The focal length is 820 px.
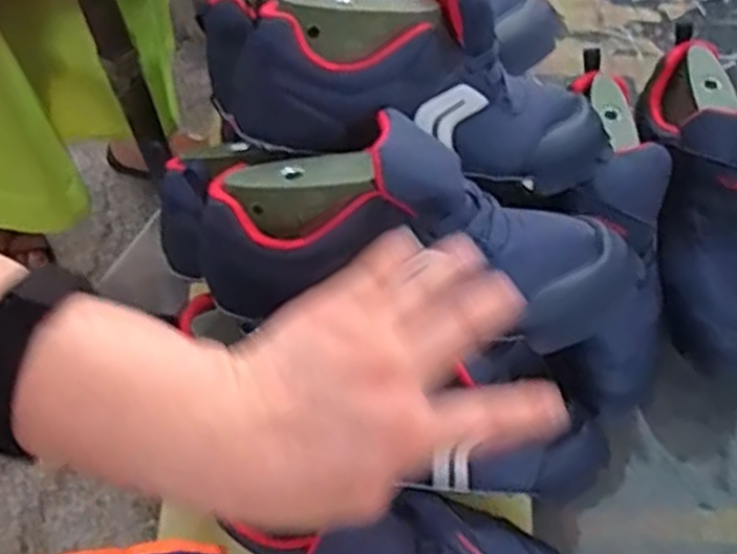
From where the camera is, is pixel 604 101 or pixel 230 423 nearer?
pixel 230 423

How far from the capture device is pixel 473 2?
1.616 ft

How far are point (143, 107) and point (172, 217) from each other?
467mm

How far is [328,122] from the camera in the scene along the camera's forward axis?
1.637 ft

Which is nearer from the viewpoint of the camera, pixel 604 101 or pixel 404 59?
pixel 404 59

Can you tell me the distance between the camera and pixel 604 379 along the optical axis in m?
0.58

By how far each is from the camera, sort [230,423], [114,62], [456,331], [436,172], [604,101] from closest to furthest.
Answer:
[230,423] < [456,331] < [436,172] < [604,101] < [114,62]

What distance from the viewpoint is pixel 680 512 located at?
2.098ft

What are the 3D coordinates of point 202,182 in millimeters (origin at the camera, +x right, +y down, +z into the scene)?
(-95, -54, 472)

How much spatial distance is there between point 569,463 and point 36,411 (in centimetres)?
37.2

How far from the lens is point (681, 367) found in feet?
2.26

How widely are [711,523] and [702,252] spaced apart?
0.697 ft

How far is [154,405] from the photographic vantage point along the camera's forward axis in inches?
12.08

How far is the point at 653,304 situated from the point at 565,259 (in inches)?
5.55

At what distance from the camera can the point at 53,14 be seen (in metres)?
0.97

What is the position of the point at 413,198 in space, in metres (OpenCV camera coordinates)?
(0.025, -0.043, 0.450)

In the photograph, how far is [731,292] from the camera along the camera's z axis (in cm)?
61.0

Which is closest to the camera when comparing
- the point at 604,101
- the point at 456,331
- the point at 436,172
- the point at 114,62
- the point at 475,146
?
the point at 456,331

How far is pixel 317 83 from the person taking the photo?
485 millimetres

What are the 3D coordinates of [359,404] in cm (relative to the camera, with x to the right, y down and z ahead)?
(-0.4, 5.2, 33.3)

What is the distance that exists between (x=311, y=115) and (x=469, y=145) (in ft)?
0.34

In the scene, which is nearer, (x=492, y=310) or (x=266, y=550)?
(x=492, y=310)

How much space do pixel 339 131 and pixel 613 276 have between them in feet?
0.62
